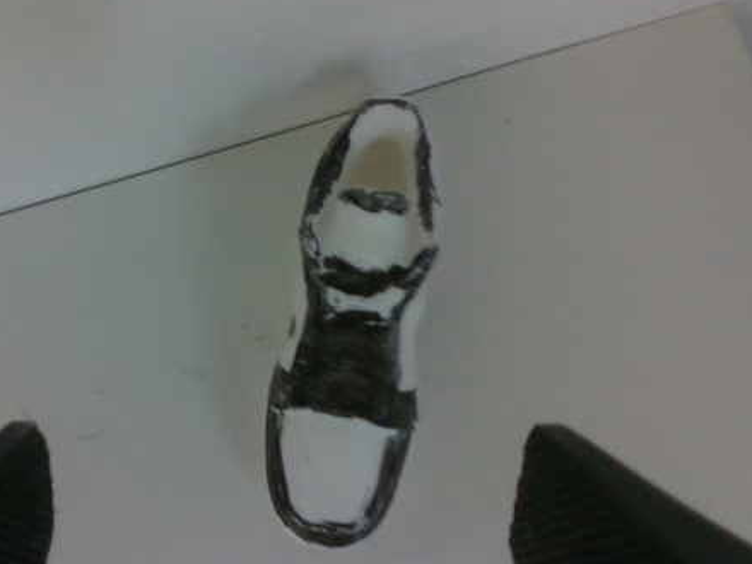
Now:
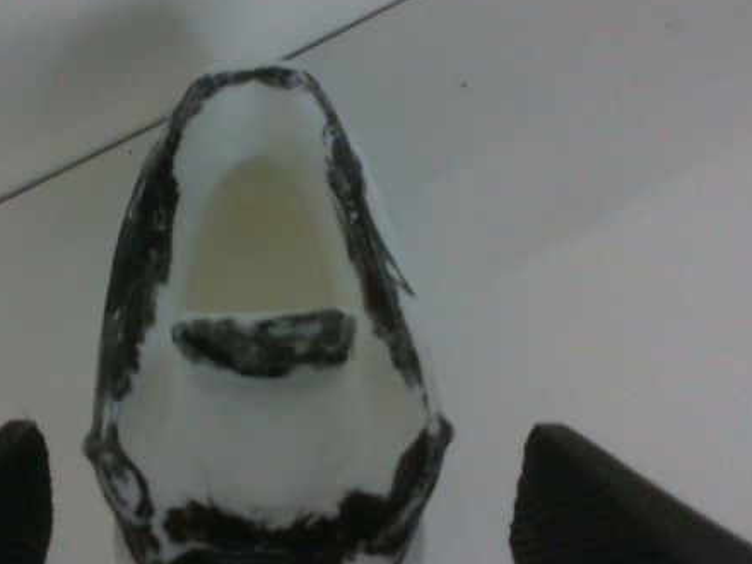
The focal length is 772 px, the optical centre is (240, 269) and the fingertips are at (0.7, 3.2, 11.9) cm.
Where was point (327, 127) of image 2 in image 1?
[418, 128]
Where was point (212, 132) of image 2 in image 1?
[369, 123]
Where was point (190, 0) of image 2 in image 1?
[371, 60]
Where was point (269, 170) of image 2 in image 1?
[390, 142]
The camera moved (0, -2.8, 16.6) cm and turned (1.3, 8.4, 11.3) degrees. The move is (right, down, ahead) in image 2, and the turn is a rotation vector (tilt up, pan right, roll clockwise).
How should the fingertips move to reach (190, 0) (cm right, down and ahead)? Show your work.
Match in image 1: (371, 60)
Lens distortion: small
Corrected for the turn = (371, 60) rotated by (-1.3, -8.4, -11.3) degrees = (216, 70)
Parallax in y = 70 − 0 = 70 px
Pixels from centre = 70 − 269 = -199 px
Depth = (focal length × move down − pixels from centre × move ahead) / parallax = (772 × (-2.8) − (-199) × 16.6) / 70 = (-2161.6 − (-3303.4)) / 70 = 1141.8 / 70 = 16.3 cm
Right of the camera = (x − centre x) × depth / focal length = (190 − 240) × 16.3 / 772 = -1.1 cm
Down from the camera = (y − centre y) × depth / focal length = (0 − 269) × 16.3 / 772 = -5.7 cm
Offset = (right, down, depth) − fingertips = (-1.1, -5.7, 16.3) − (0.7, 3.2, 11.9) = (-1.8, -8.9, 4.4) cm
Between the fingers? no
